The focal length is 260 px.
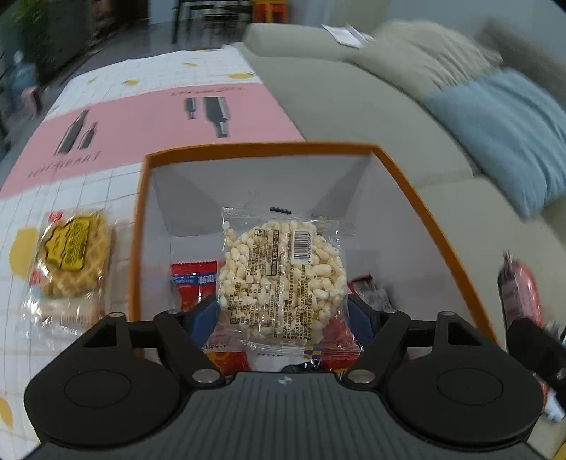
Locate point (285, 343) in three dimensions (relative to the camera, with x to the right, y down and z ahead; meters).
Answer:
(0.000, 0.053, 0.126)

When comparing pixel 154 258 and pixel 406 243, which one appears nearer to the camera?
pixel 154 258

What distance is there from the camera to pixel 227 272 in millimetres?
137

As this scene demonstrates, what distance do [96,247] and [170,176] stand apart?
0.098 m

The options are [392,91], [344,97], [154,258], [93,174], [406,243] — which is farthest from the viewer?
[392,91]

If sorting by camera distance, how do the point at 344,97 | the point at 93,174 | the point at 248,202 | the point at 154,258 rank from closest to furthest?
1. the point at 154,258
2. the point at 248,202
3. the point at 93,174
4. the point at 344,97

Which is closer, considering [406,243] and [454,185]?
[406,243]

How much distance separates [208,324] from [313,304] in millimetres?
51

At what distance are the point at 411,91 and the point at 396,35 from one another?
0.331m

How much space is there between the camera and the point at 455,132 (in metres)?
0.530

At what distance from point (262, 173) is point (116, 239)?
184 mm

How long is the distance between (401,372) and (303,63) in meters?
0.910

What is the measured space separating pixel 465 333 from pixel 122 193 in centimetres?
37.2

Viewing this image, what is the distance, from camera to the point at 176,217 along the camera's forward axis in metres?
0.254

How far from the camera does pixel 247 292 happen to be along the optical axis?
0.131 metres

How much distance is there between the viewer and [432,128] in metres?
0.547

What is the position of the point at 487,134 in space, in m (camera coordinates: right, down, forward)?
(0.481, -0.244, 0.452)

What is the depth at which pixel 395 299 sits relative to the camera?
244 mm

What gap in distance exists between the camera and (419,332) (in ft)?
0.270

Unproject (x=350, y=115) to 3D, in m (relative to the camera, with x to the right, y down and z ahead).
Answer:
(0.143, -0.262, 0.517)

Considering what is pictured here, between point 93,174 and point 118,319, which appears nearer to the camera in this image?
point 118,319

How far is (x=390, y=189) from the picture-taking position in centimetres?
23.5

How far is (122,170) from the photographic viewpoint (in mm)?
328
